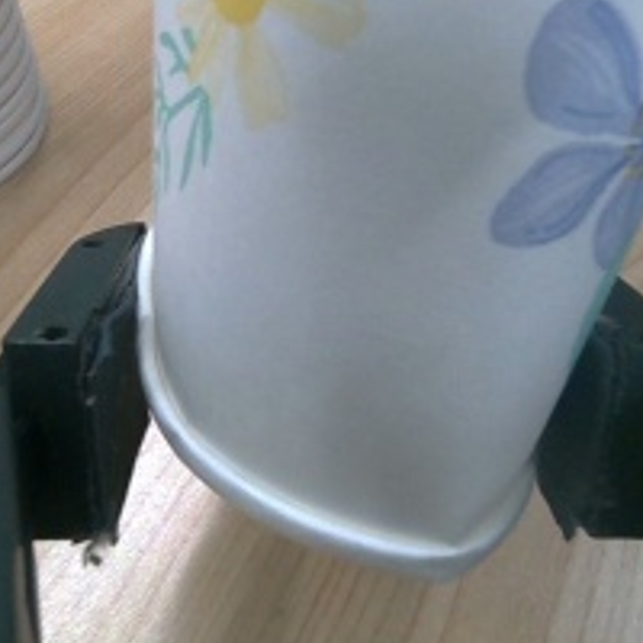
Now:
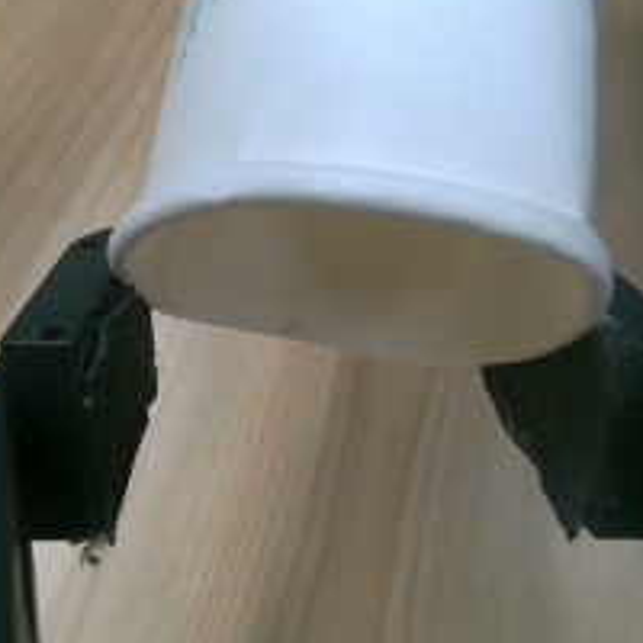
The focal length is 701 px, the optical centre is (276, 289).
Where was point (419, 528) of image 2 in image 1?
[579, 610]
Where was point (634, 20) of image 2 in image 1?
out of view
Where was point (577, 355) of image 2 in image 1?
on the gripper
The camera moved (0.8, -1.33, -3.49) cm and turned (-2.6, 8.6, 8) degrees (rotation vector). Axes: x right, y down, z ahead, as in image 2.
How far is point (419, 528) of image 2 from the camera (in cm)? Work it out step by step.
In image 1: (579, 610)
Lens distortion: small
Corrected for the turn = (579, 610) rotated by (2.6, -8.6, -8) degrees = (493, 522)
Shift in x = 493 - 419 = 74 px
Pixels from centre = 493 - 276 = 217 px
Depth = (focal length * move right - pixels from centre * move ahead) / shift = (701 * 0.8 - 217 * (-3.49)) / 74 = (560.8 - (-757.33)) / 74 = 1318.13 / 74 = 17.8 cm
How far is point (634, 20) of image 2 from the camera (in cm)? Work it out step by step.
In image 1: out of view, so can't triangulate
Depth ~ 30.8 cm
